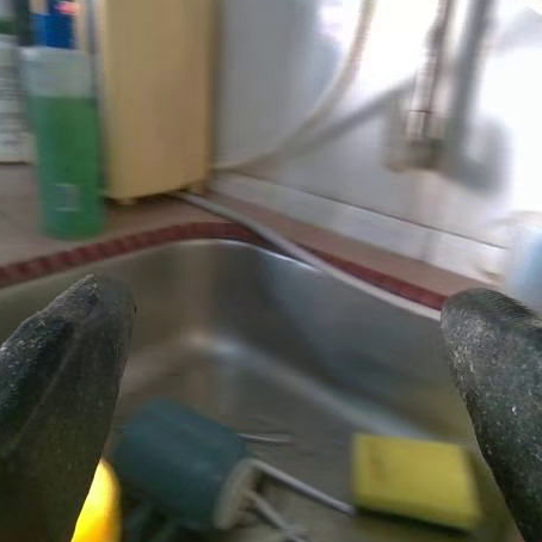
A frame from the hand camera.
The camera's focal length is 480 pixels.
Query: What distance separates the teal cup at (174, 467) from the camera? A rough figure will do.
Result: 14 inches
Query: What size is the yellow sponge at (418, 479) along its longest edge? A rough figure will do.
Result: 4 inches
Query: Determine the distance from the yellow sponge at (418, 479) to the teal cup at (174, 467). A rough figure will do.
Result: 8 inches
